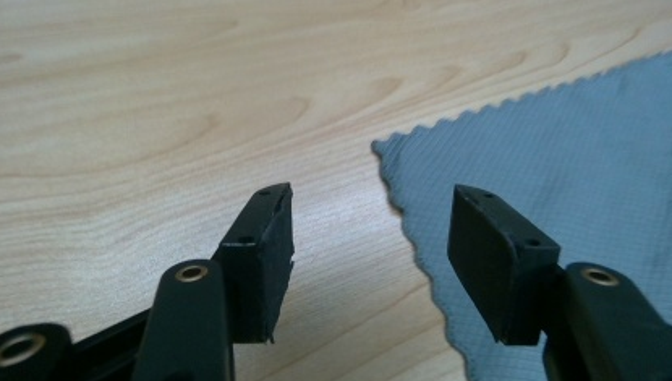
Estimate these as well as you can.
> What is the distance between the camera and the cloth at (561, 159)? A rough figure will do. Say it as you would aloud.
Seventeen centimetres.
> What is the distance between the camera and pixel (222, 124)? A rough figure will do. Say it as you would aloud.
Fifteen centimetres.
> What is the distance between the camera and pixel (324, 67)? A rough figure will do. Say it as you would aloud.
Eighteen centimetres.
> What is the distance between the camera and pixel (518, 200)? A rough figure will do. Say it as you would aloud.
Fifteen centimetres.
